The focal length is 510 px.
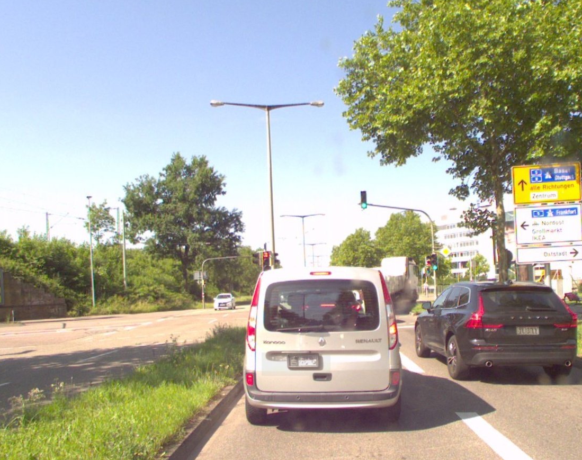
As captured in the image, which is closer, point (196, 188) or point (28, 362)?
point (28, 362)

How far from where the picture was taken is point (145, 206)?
7214 cm

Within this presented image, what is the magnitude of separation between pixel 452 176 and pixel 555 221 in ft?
16.4

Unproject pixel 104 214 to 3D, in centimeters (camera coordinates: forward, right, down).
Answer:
(5748, -2045, -158)

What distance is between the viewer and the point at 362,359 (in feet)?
17.3

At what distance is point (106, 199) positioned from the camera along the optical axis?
5761 centimetres

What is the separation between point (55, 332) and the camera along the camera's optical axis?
26.1 metres

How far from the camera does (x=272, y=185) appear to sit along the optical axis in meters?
24.5

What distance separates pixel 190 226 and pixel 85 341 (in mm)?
52415

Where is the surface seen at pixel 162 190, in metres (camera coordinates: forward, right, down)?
(72.98, -17.82, -5.25)

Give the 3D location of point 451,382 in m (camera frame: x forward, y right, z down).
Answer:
(7.81, 2.52, 2.37)

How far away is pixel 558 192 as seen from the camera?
50.1 ft

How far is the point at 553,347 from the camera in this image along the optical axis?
24.1 ft

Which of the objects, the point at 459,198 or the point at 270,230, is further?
the point at 270,230

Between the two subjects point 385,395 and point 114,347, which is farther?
point 114,347

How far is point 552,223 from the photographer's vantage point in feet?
49.9

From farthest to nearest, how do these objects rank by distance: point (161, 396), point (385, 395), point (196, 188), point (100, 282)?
point (196, 188) → point (100, 282) → point (161, 396) → point (385, 395)

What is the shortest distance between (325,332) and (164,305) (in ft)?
157

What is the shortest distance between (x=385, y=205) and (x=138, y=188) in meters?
58.7

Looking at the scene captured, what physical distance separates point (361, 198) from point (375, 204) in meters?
0.85

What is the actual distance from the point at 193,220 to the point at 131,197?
28.5 ft

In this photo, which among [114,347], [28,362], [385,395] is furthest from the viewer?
[114,347]

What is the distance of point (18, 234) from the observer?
48.1 meters
